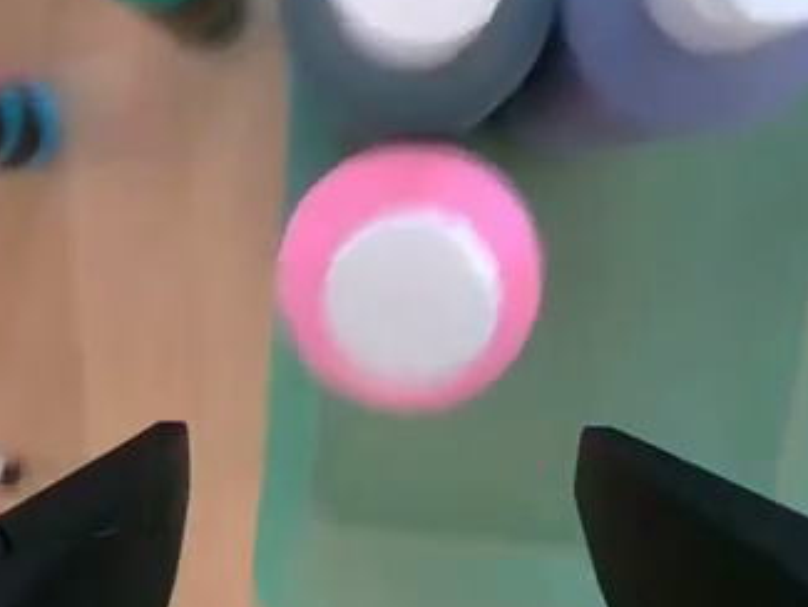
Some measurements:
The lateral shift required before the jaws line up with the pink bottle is 0.2 inches to the right.
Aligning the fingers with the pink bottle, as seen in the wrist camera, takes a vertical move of 0.9 inches up.
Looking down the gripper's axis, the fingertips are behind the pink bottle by 0.9 inches.
